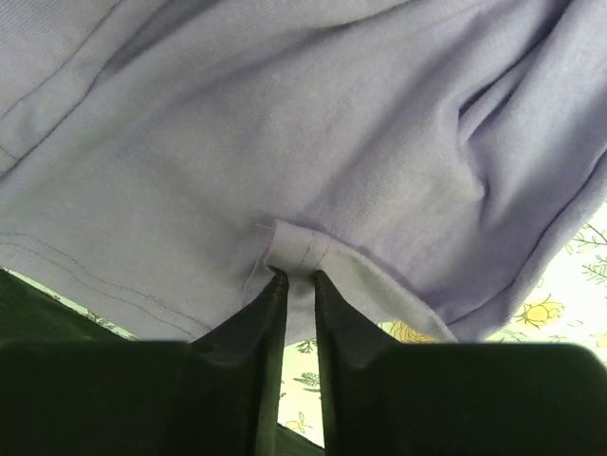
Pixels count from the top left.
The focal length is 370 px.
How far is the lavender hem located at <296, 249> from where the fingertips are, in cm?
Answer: 1.5 cm
